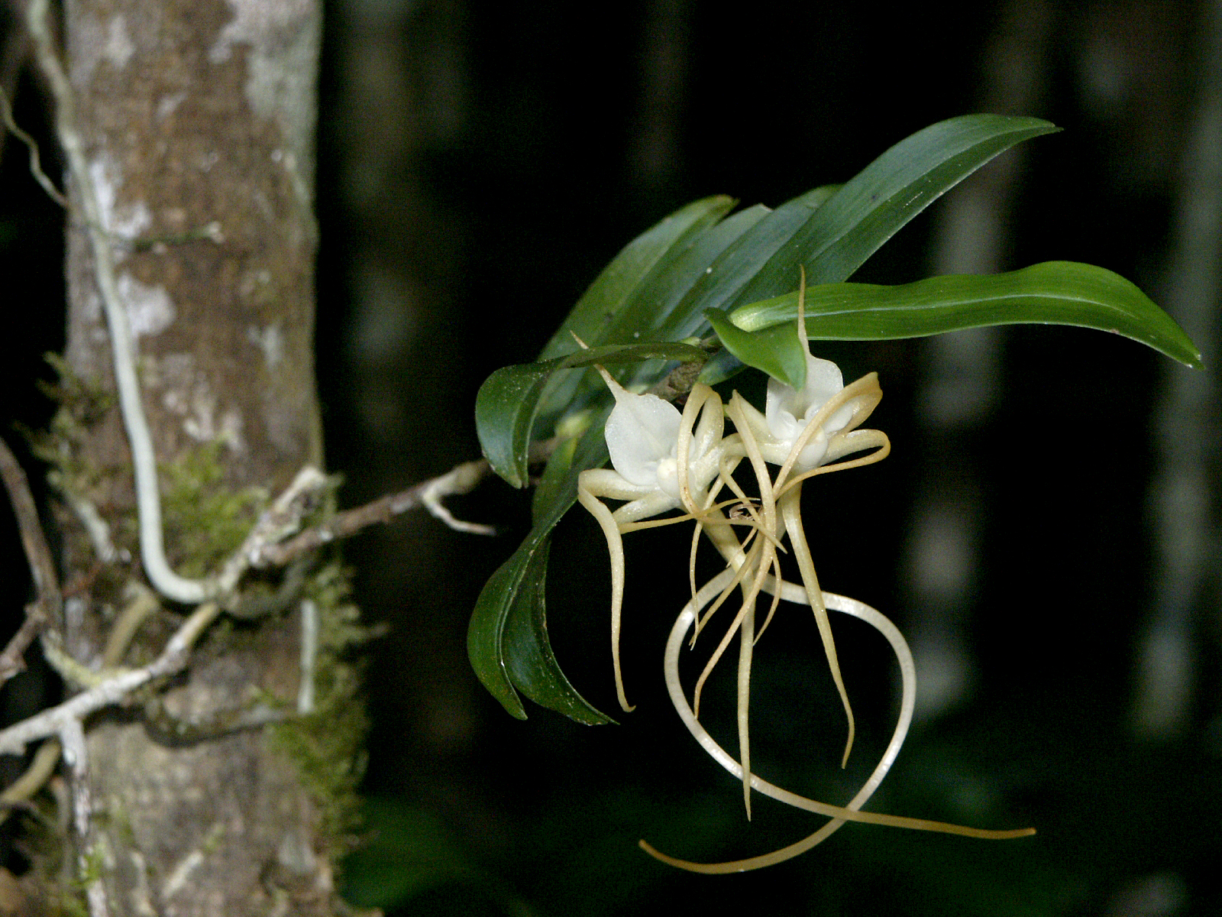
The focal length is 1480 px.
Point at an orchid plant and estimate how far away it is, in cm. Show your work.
Pixel: (798, 433)
Endpoints: (511, 708), (994, 121)
Apparent size = sqrt((994 - 511)^2 + (708 - 121)^2) = 760 px
Physical size ≈ 16.6 cm
Distance from the camera = focal length * physical size / apparent size = 1480 * 16.6 / 760 = 32.3 cm
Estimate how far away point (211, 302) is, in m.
0.436
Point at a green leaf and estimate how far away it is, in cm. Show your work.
Pixel: (979, 306)
Endpoints: (737, 309), (1173, 321)
Apparent size = sqrt((1173 - 737)^2 + (321 - 309)^2) = 436 px
Physical size ≈ 8.9 cm
Distance from the camera = focal length * physical size / apparent size = 1480 * 8.9 / 436 = 30.2 cm
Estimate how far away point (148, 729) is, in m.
0.425
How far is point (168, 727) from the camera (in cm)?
41.9
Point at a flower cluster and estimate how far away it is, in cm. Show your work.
Pixel: (754, 568)
Endpoints: (706, 388), (818, 843)
Apparent size = sqrt((818 - 706)^2 + (843 - 388)^2) = 469 px
Physical size ≈ 10.0 cm
Distance from the camera = focal length * physical size / apparent size = 1480 * 10.0 / 469 = 31.6 cm
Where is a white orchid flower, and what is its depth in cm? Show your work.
Pixel: (651, 477)
Endpoints: (621, 704), (699, 387)
Apparent size = sqrt((699 - 621)^2 + (704 - 387)^2) = 326 px
Physical size ≈ 7.0 cm
Distance from the camera = focal length * physical size / apparent size = 1480 * 7.0 / 326 = 31.8 cm
